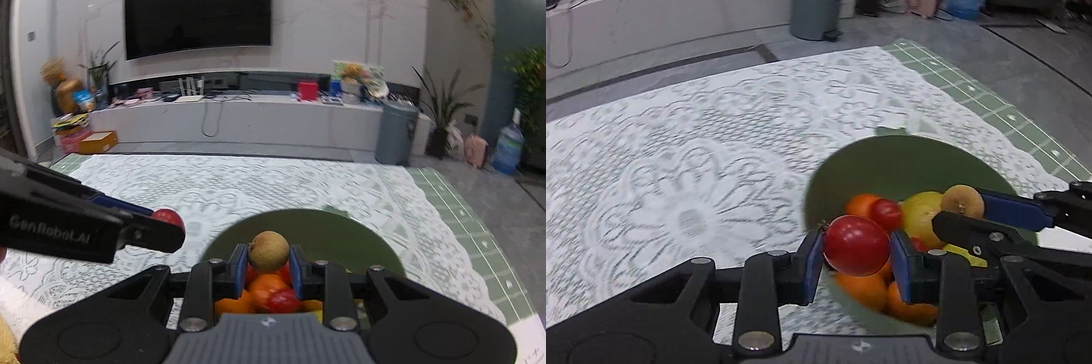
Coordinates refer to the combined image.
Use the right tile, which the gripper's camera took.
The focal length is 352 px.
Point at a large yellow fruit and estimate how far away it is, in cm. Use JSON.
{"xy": [920, 213], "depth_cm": 30.3}
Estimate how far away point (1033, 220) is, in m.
0.175
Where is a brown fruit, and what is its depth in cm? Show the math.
Location: (961, 201)
Opposite edges: (942, 195), (984, 205)
Apparent size = sqrt((984 - 942)^2 + (205 - 195)^2) = 43 px
Actual size ≈ 2.5 cm
Depth = focal length * actual size / apparent size = 352 * 2.5 / 43 = 20.5 cm
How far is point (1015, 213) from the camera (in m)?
0.184
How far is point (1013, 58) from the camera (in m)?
1.953
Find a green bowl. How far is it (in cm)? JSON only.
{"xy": [858, 165], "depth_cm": 33.0}
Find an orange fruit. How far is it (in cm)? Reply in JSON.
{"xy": [861, 205], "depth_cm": 32.1}
